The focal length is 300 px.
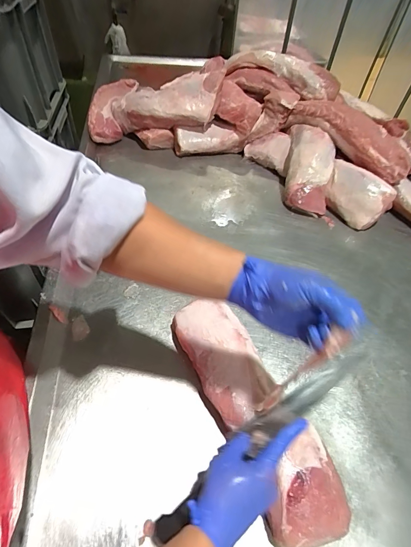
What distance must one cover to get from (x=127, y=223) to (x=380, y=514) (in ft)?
1.694

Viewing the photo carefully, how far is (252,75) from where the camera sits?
99.7 cm

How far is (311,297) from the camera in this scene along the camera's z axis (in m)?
0.300

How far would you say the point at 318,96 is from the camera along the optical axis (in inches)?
39.61

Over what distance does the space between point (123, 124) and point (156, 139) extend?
0.123 metres

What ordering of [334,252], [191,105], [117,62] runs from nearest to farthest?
[334,252]
[191,105]
[117,62]

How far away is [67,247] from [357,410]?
51.5 cm

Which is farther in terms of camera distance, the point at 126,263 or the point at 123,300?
the point at 123,300

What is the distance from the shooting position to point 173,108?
92.4 centimetres

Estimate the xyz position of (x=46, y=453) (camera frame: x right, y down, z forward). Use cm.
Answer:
(-22.8, 25.9, 42.9)

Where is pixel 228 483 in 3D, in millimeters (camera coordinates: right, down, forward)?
(25, 230, 326)

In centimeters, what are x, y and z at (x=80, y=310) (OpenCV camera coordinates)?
(-24.0, 7.2, 57.3)

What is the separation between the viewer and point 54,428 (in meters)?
0.451

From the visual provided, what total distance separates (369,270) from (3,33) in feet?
3.003

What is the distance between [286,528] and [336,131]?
95.7 cm

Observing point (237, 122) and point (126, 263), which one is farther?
point (237, 122)

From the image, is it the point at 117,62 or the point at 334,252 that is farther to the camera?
the point at 117,62

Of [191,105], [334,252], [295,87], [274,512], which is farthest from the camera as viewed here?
[295,87]

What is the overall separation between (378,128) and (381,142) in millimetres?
39

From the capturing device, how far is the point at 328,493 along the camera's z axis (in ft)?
1.254

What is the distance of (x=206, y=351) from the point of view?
49.6 cm

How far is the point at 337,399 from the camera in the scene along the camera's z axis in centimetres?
51.3

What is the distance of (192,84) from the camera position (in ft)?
3.094
